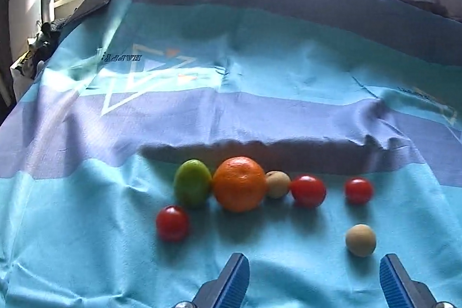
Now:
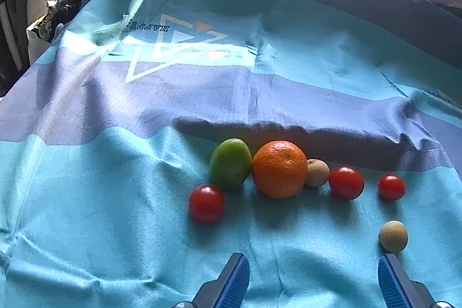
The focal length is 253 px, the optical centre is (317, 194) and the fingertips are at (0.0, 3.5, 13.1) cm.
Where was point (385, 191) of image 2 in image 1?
[352, 196]
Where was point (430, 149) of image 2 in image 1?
[399, 147]
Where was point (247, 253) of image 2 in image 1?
[211, 267]
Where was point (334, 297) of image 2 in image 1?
[300, 305]
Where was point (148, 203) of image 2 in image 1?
[118, 226]
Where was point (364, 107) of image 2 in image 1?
[331, 113]
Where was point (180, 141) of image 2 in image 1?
[146, 166]
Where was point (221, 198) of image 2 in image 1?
[185, 216]
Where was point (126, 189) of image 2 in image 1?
[100, 215]
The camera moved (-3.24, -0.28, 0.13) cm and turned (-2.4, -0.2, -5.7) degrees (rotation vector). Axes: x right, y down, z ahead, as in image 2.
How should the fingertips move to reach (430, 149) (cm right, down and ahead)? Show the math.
Same point in image 1: (399, 147)
Lens distortion: too large to triangulate
Depth by eye ~ 27.8 cm
Right of the camera ~ 13.5 cm
Down from the camera ~ -5.4 cm
Offset = (right, down, depth) - fingertips = (13.5, -5.4, 27.8) - (0.0, 3.5, 13.1) = (13.5, -8.9, 14.7) cm
Would closing now pinch that exact spot? no
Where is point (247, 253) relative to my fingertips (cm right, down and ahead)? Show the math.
Same point in image 1: (211, 267)
Lens distortion: too large to triangulate
Depth by eye ~ 17.0 cm
Right of the camera ~ -4.9 cm
Down from the camera ~ 4.1 cm
Offset = (right, down, depth) - fingertips = (-4.9, 4.1, 17.0) - (0.0, 3.5, 13.1) = (-4.9, 0.6, 3.9) cm
Would closing now pinch that exact spot? no
